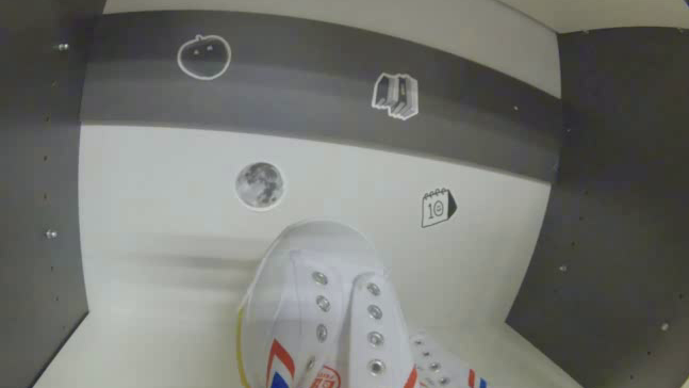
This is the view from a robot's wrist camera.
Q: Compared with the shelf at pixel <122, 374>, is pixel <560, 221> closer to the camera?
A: no
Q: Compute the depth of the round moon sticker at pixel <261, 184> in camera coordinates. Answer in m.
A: 0.303 meters
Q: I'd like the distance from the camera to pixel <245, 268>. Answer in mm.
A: 317 millimeters
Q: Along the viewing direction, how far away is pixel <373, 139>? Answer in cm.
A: 32.4 centimeters
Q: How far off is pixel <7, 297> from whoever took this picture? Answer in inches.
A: 5.3 inches
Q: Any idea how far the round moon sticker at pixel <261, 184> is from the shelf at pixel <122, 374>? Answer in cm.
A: 23.8 centimeters
